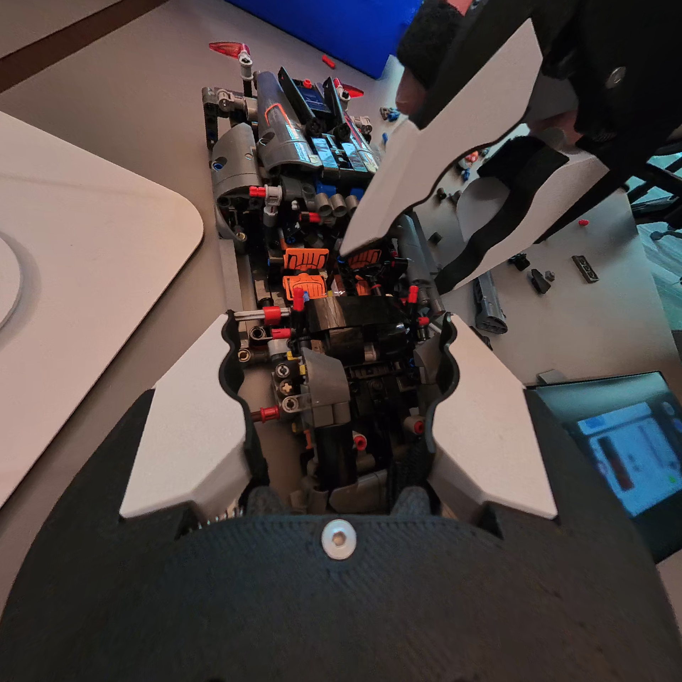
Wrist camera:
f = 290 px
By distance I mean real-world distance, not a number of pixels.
1. dist pixel (321, 39) to pixel (450, 295)? Round it. Spell it out.
twelve inches
2. How much depth separates pixel (38, 214) from pixel (450, 295)? Round it. Spell it out.
three inches
3. Which one is farther, camera-wise: pixel (426, 629) or pixel (267, 151)?
pixel (267, 151)
4. From the camera's point of view, is pixel (321, 39) more than 5 inches away?
yes
5. quick check: pixel (661, 312) or pixel (400, 157) closer to cam?
pixel (400, 157)
